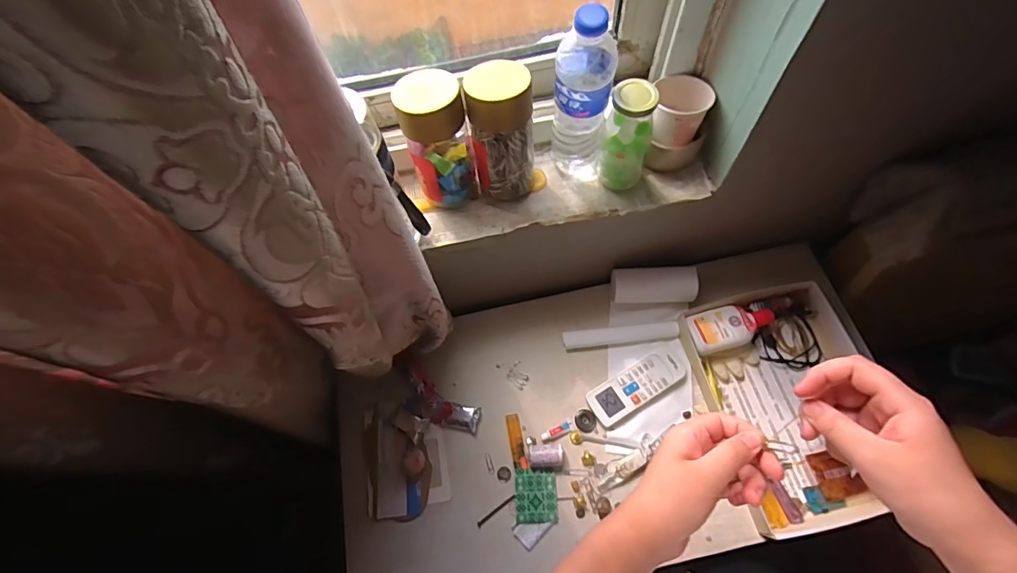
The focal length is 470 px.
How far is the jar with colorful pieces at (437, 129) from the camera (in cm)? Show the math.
Edges: (415, 70), (462, 204)
Actual size ≈ 17.0 cm
Size in the image = √((462 - 415)² + (204 - 70)²) = 142 px
Depth = focal length × actual size / size in the image = 470 × 17.0 / 142 = 56.3 cm
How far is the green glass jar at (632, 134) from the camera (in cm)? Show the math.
Edges: (638, 78), (617, 191)
Actual size ≈ 13.9 cm
Size in the image = √((638 - 617)² + (191 - 78)²) = 115 px
Depth = focal length × actual size / size in the image = 470 × 13.9 / 115 = 56.8 cm
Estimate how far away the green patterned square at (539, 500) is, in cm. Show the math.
Edges: (536, 470), (536, 523)
Actual size ≈ 7.3 cm
Size in the image = 523 - 470 = 53 px
Depth = focal length × actual size / size in the image = 470 × 7.3 / 53 = 64.7 cm
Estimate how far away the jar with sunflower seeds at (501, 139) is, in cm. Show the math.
Edges: (495, 59), (505, 201)
Actual size ≈ 17.0 cm
Size in the image = √((505 - 495)² + (201 - 59)²) = 142 px
Depth = focal length × actual size / size in the image = 470 × 17.0 / 142 = 56.3 cm
